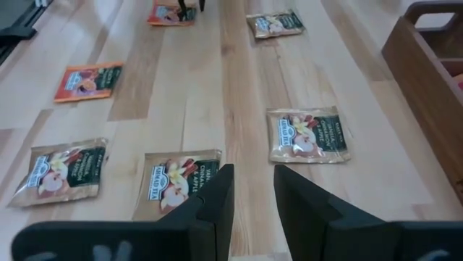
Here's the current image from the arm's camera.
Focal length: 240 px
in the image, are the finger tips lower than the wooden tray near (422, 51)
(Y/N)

Y.

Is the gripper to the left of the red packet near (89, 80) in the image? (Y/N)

N

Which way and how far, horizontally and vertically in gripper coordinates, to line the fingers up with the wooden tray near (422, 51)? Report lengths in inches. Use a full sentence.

To center the wooden tray near (422, 51) on the tool axis, the gripper moves 7 inches to the right and 2 inches up.

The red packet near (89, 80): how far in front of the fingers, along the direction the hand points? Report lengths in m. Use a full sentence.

Only counting the approach direction, the red packet near (89, 80) is forward of the fingertip plane by 0.21 metres.

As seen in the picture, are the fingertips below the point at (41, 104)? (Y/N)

Y.

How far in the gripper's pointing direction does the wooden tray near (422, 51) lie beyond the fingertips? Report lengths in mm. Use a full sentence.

The forward offset of the wooden tray near (422, 51) from the gripper's fingertips along the approach axis is 160 millimetres.

